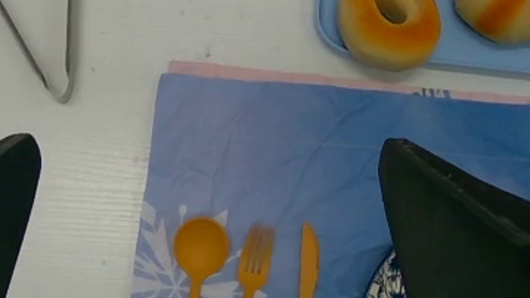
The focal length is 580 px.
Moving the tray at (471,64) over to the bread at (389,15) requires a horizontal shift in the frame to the left.
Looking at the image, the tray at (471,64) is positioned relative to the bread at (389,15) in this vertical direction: down.
